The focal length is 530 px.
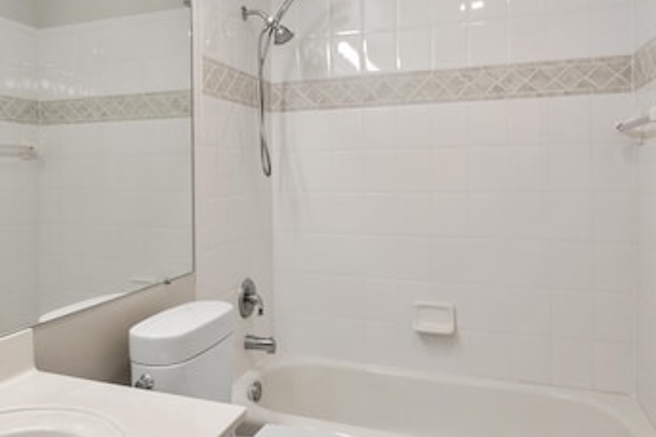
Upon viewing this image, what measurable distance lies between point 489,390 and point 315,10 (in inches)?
70.6

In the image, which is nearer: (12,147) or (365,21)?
(12,147)

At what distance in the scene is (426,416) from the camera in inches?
95.0

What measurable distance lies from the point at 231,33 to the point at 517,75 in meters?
1.17

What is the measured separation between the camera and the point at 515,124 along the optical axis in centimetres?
230

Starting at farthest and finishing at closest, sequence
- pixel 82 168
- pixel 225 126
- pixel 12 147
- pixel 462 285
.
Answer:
pixel 462 285 > pixel 225 126 > pixel 82 168 > pixel 12 147

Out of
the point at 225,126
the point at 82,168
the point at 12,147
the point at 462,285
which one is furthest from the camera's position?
the point at 462,285

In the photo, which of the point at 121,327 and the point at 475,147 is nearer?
the point at 121,327

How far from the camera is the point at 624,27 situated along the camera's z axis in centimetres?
218

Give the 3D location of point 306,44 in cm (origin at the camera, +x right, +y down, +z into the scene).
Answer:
(-11, -82, 244)

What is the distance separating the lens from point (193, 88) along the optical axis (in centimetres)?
175

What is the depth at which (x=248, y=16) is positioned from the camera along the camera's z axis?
222 cm

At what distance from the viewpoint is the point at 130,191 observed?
1.56 meters

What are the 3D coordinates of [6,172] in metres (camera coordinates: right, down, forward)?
(-0.75, -0.10, 1.11)

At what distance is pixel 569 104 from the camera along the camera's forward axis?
2.25 meters

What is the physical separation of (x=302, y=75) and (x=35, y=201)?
5.02ft

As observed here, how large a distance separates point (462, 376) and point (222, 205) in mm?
1255

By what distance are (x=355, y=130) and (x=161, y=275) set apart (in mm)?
1169

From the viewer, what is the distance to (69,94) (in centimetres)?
128

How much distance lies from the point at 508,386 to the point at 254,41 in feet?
5.88

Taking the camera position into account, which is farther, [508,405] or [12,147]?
[508,405]

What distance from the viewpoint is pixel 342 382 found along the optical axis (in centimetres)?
248

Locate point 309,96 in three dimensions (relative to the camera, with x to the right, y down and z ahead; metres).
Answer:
(-0.10, -0.58, 2.46)
